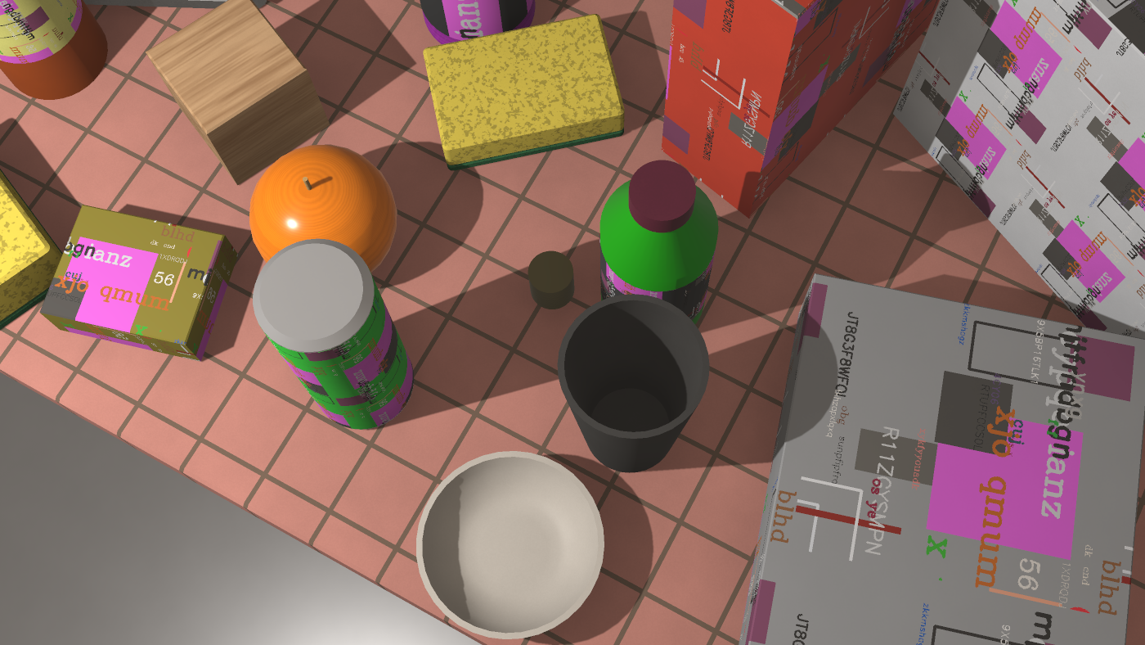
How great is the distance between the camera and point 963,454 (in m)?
0.610

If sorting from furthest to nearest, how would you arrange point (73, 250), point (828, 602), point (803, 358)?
point (73, 250) → point (803, 358) → point (828, 602)

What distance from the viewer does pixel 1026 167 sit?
65.2cm

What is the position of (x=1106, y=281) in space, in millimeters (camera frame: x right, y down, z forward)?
(265, -21, 649)

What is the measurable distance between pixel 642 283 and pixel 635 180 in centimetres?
5.5

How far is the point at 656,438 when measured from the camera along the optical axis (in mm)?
576

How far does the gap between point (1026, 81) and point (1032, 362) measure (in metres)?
0.132

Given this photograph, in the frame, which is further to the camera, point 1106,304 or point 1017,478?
point 1106,304

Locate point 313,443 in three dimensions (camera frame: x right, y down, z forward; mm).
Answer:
(-135, 63, 681)

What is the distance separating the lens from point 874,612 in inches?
23.07

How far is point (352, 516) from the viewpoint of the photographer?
2.188 feet

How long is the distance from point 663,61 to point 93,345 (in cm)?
35.4

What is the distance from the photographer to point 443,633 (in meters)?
1.474

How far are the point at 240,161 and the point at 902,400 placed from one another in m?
0.373

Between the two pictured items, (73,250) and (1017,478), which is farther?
(73,250)

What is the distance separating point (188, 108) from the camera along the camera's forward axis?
680 millimetres

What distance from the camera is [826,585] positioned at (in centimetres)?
59.1
